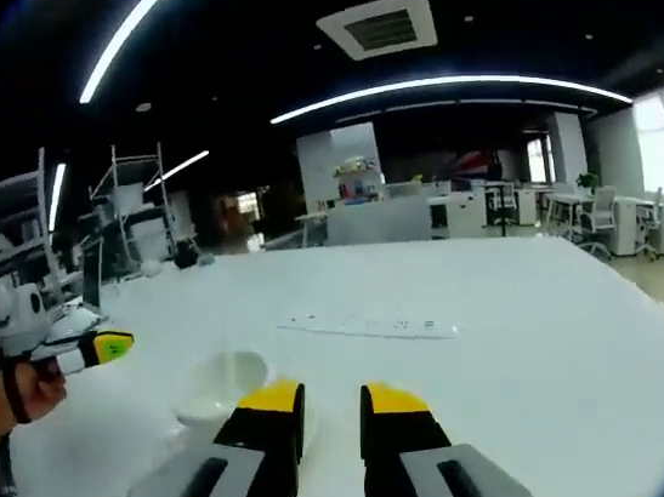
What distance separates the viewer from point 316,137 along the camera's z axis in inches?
212.27

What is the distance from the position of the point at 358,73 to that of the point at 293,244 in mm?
2562

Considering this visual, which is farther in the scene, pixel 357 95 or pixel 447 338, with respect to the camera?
pixel 357 95

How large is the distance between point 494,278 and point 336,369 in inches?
15.30

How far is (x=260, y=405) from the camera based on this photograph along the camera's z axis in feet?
0.259

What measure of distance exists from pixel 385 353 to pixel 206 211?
5895mm

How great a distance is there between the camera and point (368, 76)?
9.586 feet

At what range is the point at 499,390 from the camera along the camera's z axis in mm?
192

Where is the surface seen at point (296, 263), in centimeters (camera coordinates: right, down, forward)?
(-12.1, 5.2, 87.5)

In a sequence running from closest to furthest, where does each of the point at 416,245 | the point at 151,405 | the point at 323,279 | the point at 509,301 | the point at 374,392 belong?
the point at 374,392, the point at 151,405, the point at 509,301, the point at 323,279, the point at 416,245

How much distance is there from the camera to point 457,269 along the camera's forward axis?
55.6 centimetres

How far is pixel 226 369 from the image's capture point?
0.705 feet

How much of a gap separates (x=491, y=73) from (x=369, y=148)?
233.4 cm

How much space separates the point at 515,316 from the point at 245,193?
5.622 m

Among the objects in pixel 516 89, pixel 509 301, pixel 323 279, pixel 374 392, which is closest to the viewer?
pixel 374 392

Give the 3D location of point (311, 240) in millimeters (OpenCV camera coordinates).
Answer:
(-324, -125, 4031)

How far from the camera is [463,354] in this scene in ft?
0.880

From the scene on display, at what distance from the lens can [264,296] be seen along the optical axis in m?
0.600

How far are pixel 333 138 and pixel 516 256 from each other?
3.995 metres

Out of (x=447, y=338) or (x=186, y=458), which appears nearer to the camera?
(x=186, y=458)

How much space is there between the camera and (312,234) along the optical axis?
4.060 meters

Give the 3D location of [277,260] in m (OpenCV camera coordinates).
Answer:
(-0.212, 0.044, 0.982)

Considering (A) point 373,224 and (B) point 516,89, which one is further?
(B) point 516,89
